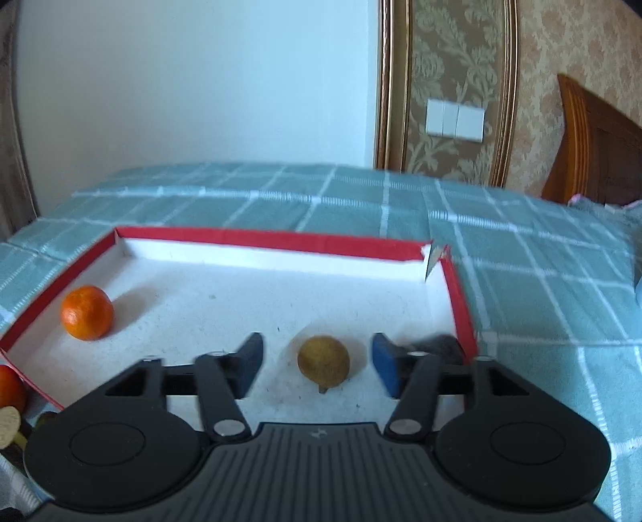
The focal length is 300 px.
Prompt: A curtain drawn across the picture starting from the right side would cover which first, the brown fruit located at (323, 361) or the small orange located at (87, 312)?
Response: The brown fruit.

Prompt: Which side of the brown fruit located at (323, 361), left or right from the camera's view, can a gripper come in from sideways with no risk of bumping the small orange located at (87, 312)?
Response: Right.

